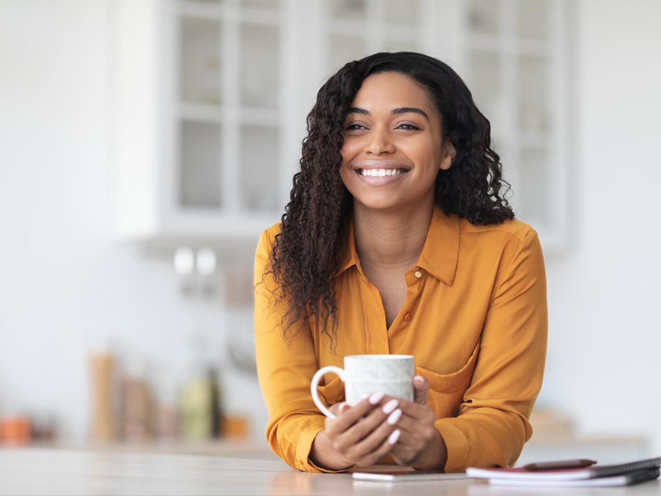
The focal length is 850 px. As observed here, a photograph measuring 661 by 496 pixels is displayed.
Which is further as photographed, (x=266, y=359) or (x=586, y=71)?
(x=586, y=71)

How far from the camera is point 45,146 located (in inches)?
127

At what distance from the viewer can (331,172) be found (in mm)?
1598

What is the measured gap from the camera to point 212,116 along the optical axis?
124 inches

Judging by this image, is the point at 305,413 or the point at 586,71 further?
the point at 586,71

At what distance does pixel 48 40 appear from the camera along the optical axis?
327cm

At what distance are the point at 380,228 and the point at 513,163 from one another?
83.9 inches

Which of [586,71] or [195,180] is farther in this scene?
[586,71]

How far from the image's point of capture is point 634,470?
3.35 feet

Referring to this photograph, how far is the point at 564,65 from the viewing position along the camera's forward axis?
3.75 m

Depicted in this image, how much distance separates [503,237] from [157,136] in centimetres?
176

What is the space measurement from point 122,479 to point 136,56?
2339 mm

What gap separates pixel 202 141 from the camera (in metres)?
3.13

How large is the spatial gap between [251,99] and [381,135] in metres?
1.75

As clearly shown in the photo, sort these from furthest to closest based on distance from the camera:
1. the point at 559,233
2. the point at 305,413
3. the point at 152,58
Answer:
the point at 559,233 → the point at 152,58 → the point at 305,413

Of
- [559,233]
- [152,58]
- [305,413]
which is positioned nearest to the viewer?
[305,413]

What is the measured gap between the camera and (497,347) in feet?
4.81

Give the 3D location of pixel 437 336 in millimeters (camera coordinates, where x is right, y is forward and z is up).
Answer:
(190, 1509, -157)

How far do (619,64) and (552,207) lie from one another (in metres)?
0.66

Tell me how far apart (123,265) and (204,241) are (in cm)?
38

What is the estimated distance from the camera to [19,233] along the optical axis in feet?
10.4

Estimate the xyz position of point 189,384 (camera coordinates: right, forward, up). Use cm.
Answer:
(-54, 327, -52)

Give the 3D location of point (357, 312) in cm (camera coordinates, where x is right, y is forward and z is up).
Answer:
(5, 155, -12)
